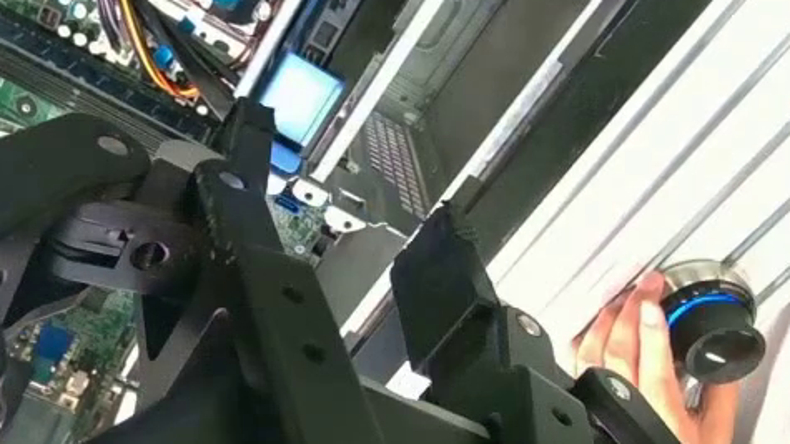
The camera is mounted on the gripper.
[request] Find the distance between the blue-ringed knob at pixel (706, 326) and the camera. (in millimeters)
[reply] 397
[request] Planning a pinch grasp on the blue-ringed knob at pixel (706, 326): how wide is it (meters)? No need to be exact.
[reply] 0.06
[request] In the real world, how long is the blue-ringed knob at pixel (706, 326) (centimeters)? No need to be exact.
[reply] 8
